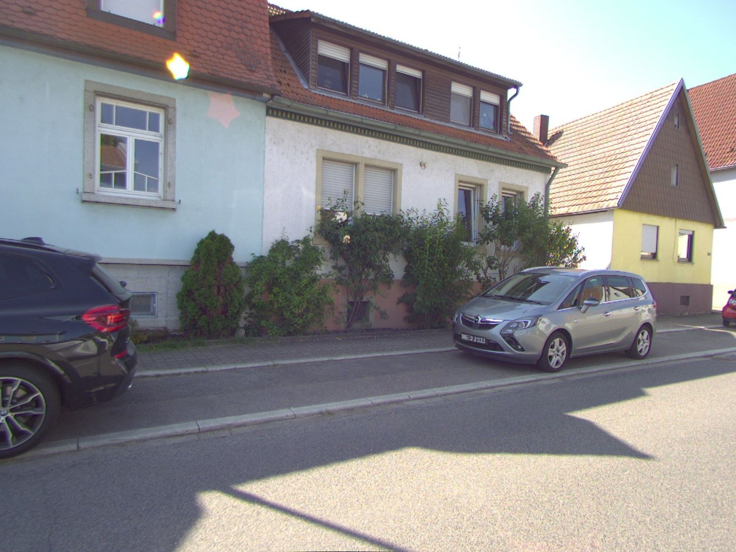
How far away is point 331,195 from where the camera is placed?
33.1 feet

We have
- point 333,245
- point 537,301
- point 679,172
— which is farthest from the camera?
point 679,172

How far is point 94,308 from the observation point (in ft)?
12.1

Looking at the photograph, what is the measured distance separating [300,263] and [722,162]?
22854 mm

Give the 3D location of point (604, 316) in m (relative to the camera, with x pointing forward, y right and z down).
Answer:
(8.12, 4.11, 0.69)

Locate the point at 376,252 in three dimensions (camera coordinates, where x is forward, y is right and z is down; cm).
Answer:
(1057, 20, -52)

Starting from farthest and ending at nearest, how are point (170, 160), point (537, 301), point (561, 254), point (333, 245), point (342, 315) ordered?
point (561, 254) > point (342, 315) > point (333, 245) > point (170, 160) > point (537, 301)

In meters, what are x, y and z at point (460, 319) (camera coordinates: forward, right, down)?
(7.66, 1.54, 0.71)

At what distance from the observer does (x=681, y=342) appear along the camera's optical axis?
1079 cm

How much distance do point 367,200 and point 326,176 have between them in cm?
116

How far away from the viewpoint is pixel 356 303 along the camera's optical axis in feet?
32.8

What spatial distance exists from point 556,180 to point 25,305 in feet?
63.1

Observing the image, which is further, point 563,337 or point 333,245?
point 333,245

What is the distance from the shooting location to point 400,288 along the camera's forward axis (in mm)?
11025

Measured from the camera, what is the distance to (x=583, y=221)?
16.7m

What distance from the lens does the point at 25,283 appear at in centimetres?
340

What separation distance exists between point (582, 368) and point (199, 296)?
654 cm

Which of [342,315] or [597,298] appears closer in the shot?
[597,298]

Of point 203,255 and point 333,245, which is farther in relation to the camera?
point 333,245

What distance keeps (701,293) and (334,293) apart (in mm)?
17347

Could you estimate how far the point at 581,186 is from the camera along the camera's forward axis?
17407 millimetres

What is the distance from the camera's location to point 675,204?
17.9m

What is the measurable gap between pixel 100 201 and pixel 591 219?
15.3 meters
